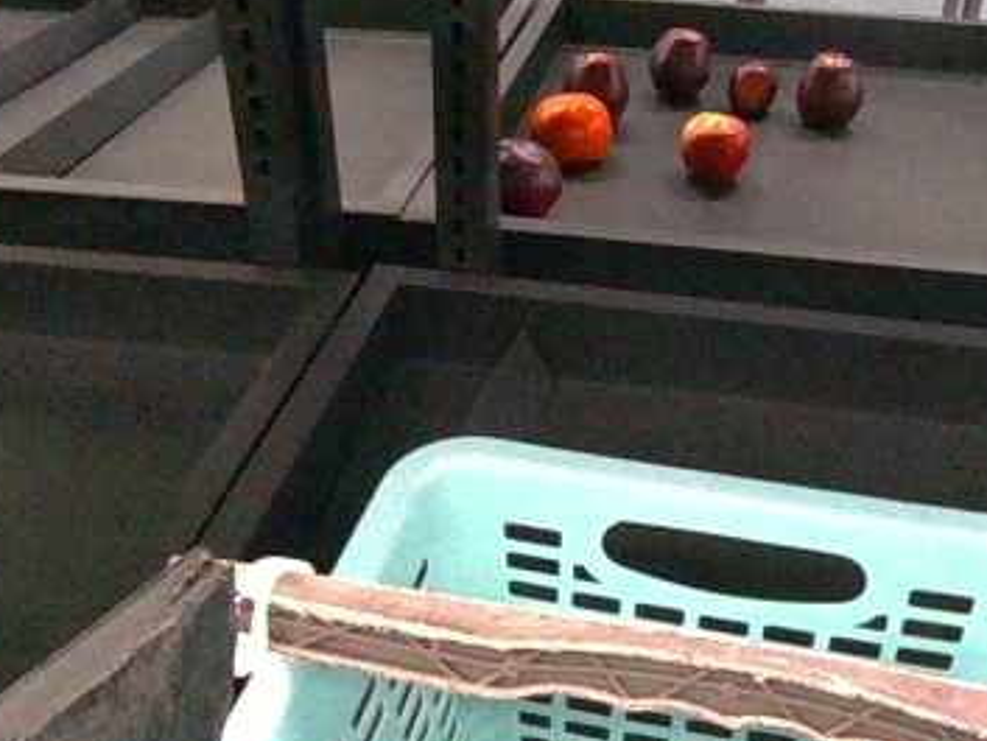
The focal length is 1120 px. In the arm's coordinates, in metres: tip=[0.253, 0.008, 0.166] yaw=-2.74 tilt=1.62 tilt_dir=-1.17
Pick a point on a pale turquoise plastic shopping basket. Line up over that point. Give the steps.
Pale turquoise plastic shopping basket: at (527, 485)
Spot straight below the gripper: below the picture
Offset right in the picture: about -0.026 m
Offset up in the picture: about 0.314 m
Picture right, in the arm's axes = (cos(yaw), sin(yaw)) = (cos(-2.74), sin(-2.74)) = (-0.920, -0.391)
Picture up, in the arm's axes = (-sin(yaw), cos(yaw)) = (0.391, -0.920)
Move = offset right * picture right + offset up * picture up = -0.026 * (-0.920, -0.391) + 0.314 * (0.391, -0.920) = (0.147, -0.279) m
New position = tip + move = (0.253, 0.008) + (0.147, -0.279) = (0.400, -0.271) m
Distance to move = sqrt(0.147^2 + (-0.279)^2) = 0.315 m
Lined up before the move (within 0.02 m)? 0.315 >= 0.02, so no
